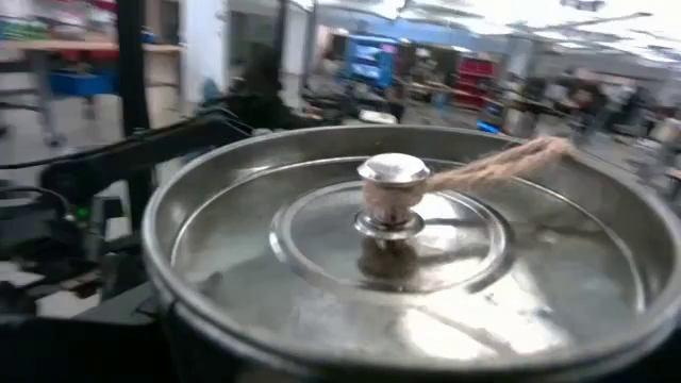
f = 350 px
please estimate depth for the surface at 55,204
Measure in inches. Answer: 15.3 inches
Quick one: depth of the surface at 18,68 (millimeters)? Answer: 3239 millimeters
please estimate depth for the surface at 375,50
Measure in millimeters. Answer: 2946 millimeters
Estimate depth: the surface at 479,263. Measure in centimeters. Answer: 10.6 centimeters
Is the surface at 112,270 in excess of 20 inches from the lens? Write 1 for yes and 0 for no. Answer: 0
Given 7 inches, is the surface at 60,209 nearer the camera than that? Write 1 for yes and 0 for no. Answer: 0
